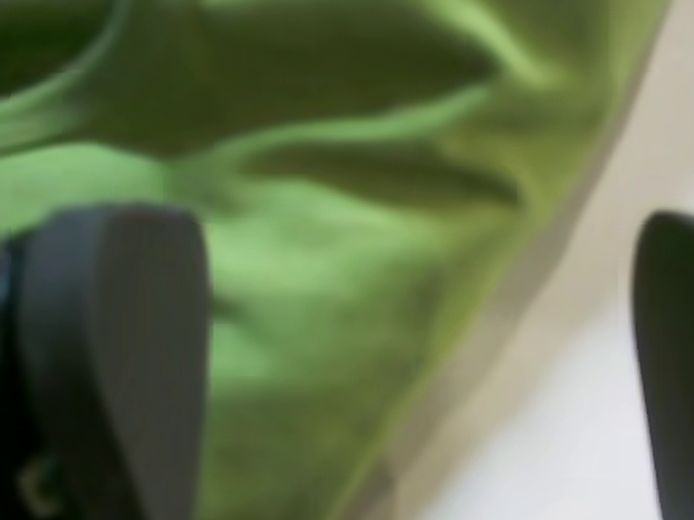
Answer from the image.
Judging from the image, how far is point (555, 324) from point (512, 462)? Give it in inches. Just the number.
1.1

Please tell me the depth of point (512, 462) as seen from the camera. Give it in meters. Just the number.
0.158

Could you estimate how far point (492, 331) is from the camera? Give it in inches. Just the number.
6.6

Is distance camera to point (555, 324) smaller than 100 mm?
No

